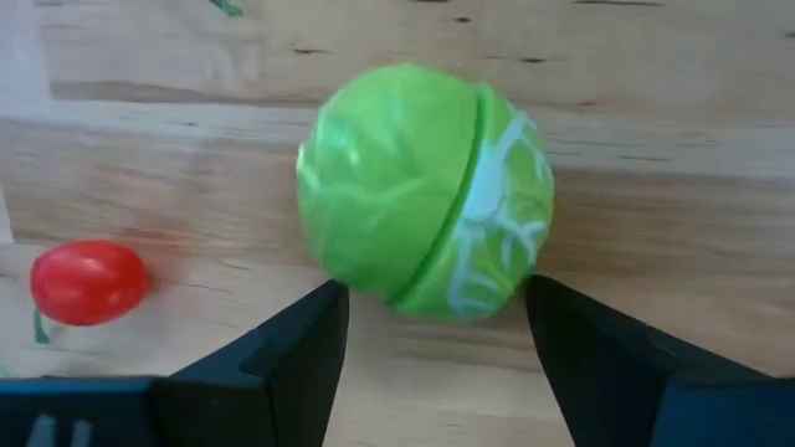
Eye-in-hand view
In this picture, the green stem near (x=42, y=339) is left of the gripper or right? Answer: Left.
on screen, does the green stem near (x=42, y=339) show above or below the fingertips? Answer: Below.
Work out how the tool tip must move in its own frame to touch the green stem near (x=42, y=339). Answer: Left: 13.0 cm, down: 2.6 cm, forward: 1.4 cm.
